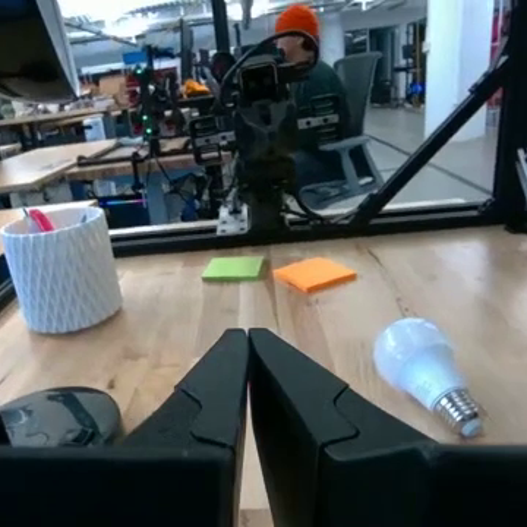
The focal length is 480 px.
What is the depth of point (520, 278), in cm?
53.1
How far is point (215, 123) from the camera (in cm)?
58.3
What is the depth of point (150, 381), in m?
0.431
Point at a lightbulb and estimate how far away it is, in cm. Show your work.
Position in the image: (415, 363)
Endpoints: (381, 332), (471, 396)
Size in the image = sqrt((471 - 381)**2 + (396 - 332)**2) = 110 px
True size ~ 7.6 cm
Distance from the camera = focal length * true size / size in the image = 480 * 7.6 / 110 = 33.2 cm
